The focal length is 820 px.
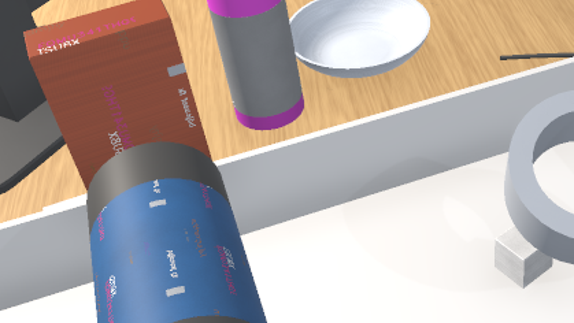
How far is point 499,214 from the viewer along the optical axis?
0.601 m

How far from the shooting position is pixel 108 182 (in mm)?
519

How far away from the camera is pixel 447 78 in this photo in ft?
2.427

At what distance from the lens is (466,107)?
1.995ft

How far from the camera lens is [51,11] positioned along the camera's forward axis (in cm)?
94.1

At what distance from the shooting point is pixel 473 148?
0.637 meters

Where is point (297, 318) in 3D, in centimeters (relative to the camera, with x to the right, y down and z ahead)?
(0.8, 10.6, 56.2)

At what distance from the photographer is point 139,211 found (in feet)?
1.587

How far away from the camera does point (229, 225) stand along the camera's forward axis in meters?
0.497

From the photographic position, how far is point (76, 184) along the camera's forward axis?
71.1 cm
